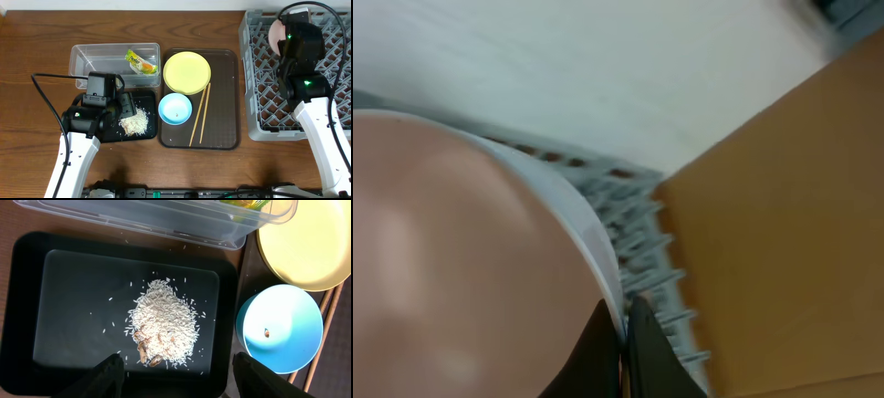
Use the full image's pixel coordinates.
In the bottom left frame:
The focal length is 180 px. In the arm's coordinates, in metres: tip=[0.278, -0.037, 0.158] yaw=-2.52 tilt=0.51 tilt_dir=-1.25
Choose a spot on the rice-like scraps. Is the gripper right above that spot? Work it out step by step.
Rice-like scraps: pixel (164, 324)
Spot straight below the gripper: (157, 326)
Error right in the picture: about 0.010 m
Error up in the picture: about 0.002 m
Picture right, in the arm's axes = (cos(yaw), sin(yaw)) = (cos(-2.52), sin(-2.52)) = (-0.813, -0.582)
Picture up, in the arm's axes = (-sin(yaw), cos(yaw)) = (0.582, -0.813)
Move = error right * picture right + error up * picture up = 0.010 * (-0.813, -0.582) + 0.002 * (0.582, -0.813) = (-0.007, -0.007) m
Goal = tip + move = (0.278, -0.037) + (-0.007, -0.007) = (0.271, -0.044) m
Length of the move = sqrt((-0.007)^2 + (-0.007)^2) = 0.010 m
Lined up (within 0.02 m)? 0.010 < 0.02, so yes
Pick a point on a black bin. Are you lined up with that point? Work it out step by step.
Black bin: pixel (71, 299)
Spot straight below the gripper: (157, 326)
Error right in the picture: about -0.117 m
Error up in the picture: about 0.034 m
Picture right, in the arm's axes = (cos(yaw), sin(yaw)) = (cos(-2.52), sin(-2.52)) = (-0.813, -0.582)
Picture up, in the arm's axes = (-sin(yaw), cos(yaw)) = (0.582, -0.813)
Move = error right * picture right + error up * picture up = -0.117 * (-0.813, -0.582) + 0.034 * (0.582, -0.813) = (0.115, 0.040) m
Goal = tip + move = (0.278, -0.037) + (0.115, 0.040) = (0.393, 0.003) m
Length of the move = sqrt(0.115^2 + 0.040^2) = 0.122 m
Lined up (within 0.02 m)? 0.122 >= 0.02, so no
